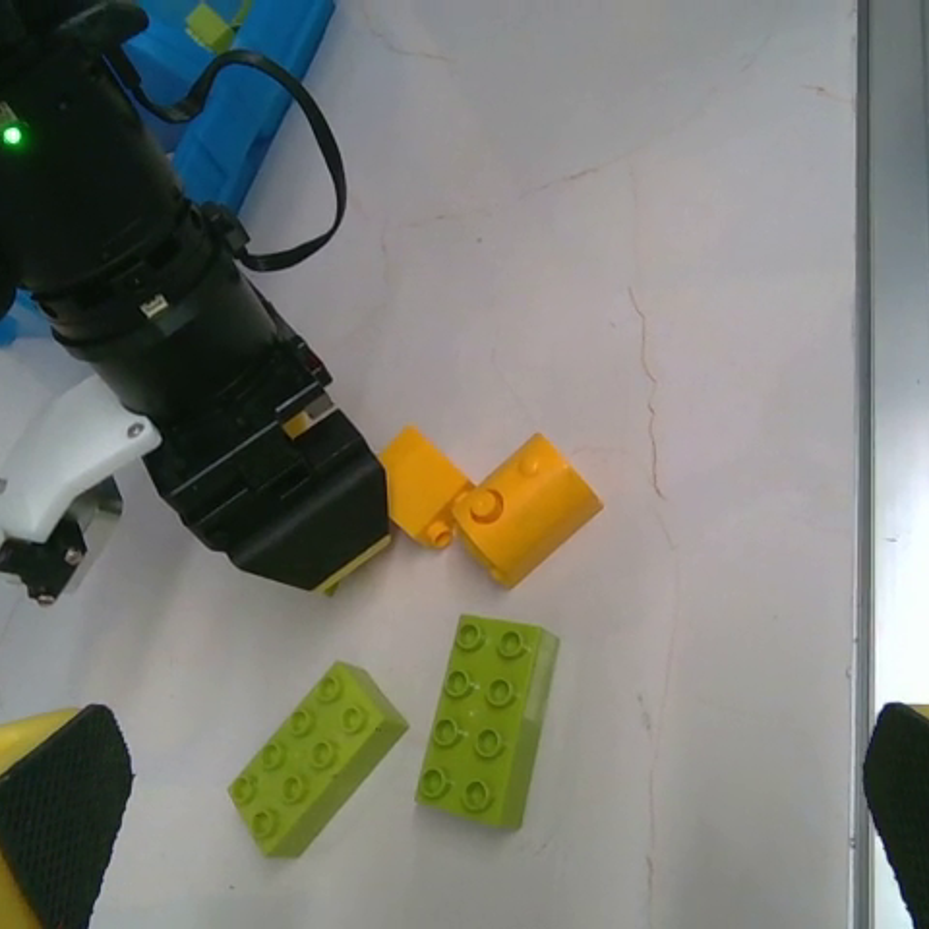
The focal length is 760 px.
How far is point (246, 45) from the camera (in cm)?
45.5
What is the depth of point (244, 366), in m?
0.246
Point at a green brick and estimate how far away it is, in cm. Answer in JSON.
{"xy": [345, 726], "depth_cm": 26.6}
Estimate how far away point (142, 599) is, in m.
0.369
